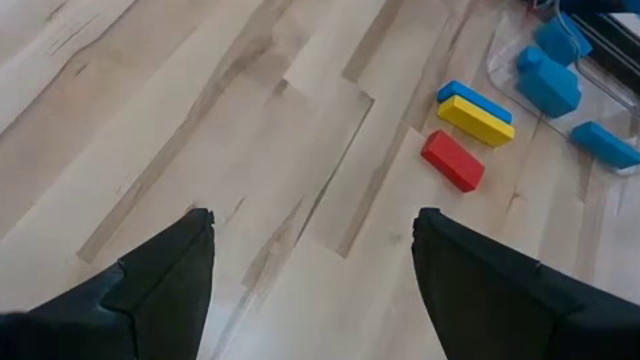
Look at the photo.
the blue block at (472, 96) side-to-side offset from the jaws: 0.19 m right.
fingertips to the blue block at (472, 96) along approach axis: 0.34 m.
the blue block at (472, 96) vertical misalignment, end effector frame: 0.04 m down.
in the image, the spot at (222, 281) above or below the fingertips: Below.
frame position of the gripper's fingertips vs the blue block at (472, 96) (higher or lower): Lower.
